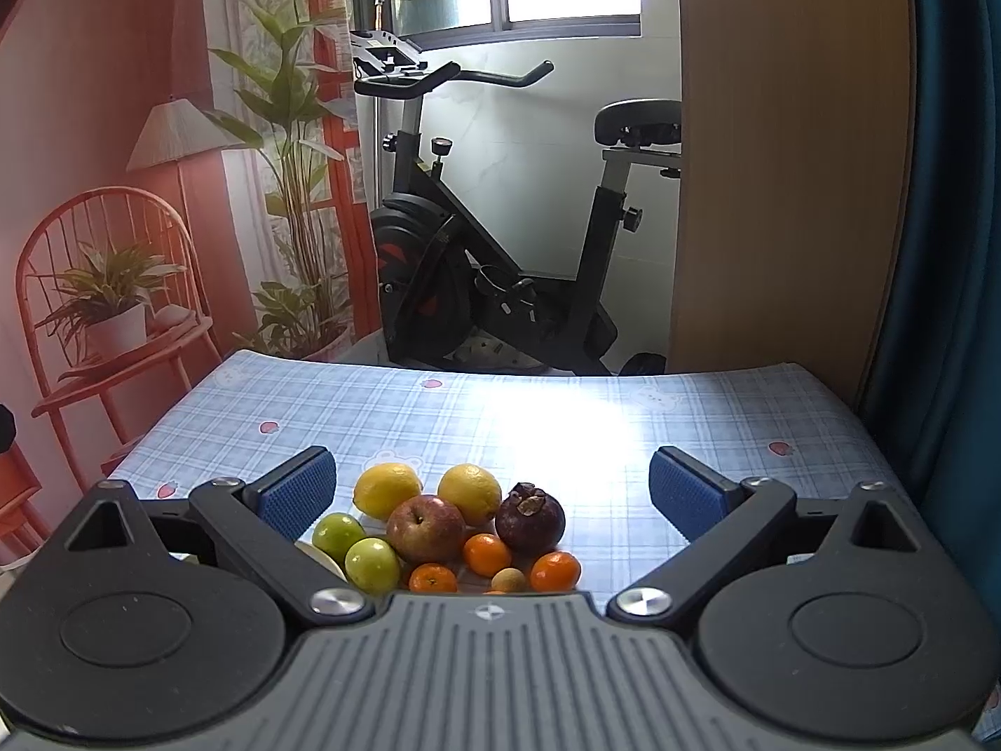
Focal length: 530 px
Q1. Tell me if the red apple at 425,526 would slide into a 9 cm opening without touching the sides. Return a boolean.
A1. true

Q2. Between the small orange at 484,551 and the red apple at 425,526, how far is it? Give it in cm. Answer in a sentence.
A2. In the real scene, the red apple at 425,526 and the small orange at 484,551 are separated by 5.2 cm, point to point.

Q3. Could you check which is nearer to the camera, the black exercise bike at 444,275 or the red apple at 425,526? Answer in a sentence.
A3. Comparing the black exercise bike at 444,275 and the red apple at 425,526, the smaller distance from the camera belongs to the red apple.

